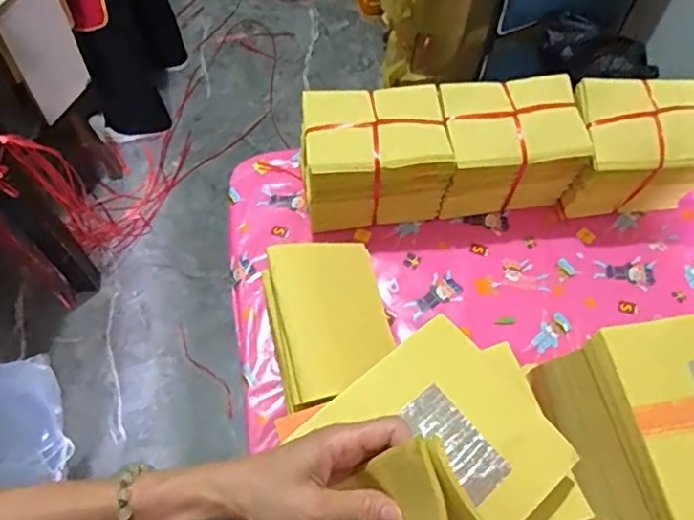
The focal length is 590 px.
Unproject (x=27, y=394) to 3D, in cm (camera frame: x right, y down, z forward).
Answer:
(-55.0, 23.1, 100.9)

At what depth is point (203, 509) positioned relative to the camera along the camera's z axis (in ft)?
1.205

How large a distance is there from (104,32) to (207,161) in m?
0.442

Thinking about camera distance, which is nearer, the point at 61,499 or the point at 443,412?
the point at 61,499

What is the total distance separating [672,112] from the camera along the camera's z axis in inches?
27.02

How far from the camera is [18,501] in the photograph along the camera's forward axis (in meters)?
0.350

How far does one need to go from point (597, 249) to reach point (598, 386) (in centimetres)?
30.3

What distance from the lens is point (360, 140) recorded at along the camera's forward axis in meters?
0.662

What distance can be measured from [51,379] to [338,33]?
1.352 meters

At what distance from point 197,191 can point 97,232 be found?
0.924ft

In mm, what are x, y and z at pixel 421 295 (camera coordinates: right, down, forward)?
(92, 44, 725)

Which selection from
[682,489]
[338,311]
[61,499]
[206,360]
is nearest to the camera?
[61,499]

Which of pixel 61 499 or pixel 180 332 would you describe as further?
pixel 180 332

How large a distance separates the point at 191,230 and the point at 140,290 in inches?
8.00

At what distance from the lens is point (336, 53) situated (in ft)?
6.153

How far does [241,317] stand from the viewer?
2.323 feet

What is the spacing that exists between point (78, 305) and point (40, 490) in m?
1.238

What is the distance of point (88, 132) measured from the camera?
5.372ft

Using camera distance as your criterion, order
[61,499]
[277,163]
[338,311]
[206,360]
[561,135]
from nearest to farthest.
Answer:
[61,499] → [338,311] → [561,135] → [277,163] → [206,360]

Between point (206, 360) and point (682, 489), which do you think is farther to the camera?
point (206, 360)

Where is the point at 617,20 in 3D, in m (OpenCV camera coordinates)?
(0.608, -0.539, 1.321)

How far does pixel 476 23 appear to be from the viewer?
4.866 feet

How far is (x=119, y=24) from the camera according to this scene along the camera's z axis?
1.610 metres
